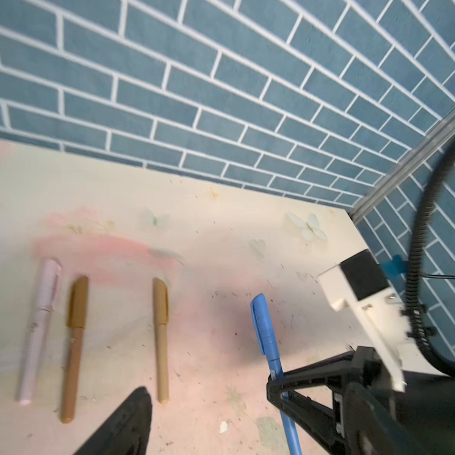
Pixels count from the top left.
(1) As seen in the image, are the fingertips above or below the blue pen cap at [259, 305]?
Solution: The fingertips appear below the blue pen cap at [259, 305] in the image.
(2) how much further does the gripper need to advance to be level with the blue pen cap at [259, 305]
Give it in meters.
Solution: The blue pen cap at [259, 305] is 0.128 meters ahead.
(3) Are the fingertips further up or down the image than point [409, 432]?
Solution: In the image, the fingertips appear further up.
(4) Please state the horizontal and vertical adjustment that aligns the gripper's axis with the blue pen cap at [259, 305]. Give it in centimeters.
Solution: To center the blue pen cap at [259, 305] on the tool axis, the gripper moves 1.5 centimeters right and 6.3 centimeters down.
